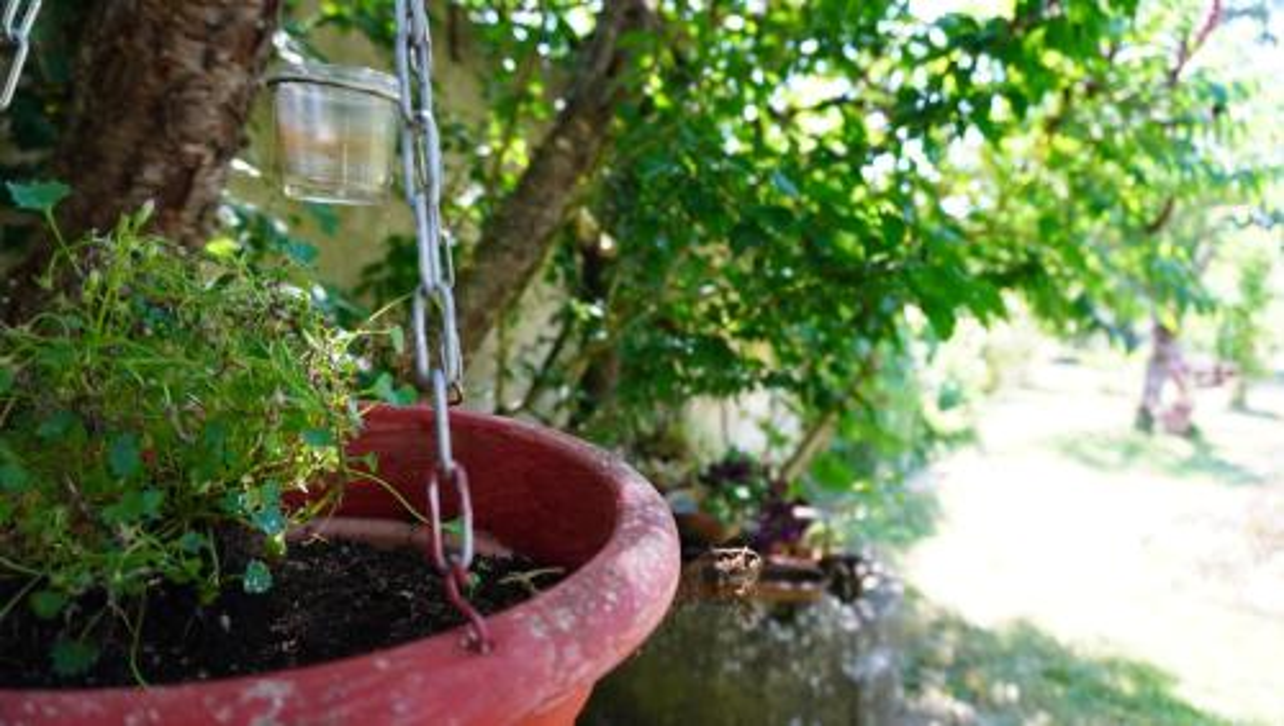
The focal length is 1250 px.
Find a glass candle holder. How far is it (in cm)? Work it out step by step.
Location: (335, 132)
Edges: (322, 65), (350, 203)
Span in pixels = √((350 - 322)² + (203 - 65)²) = 141 px
Real span ≈ 8.3 cm
Distance from the camera = focal length · real span / span in pixels = 1250 · 8.3 / 141 = 73.6 cm
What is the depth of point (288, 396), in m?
0.613
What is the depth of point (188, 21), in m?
0.714
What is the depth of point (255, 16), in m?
0.720
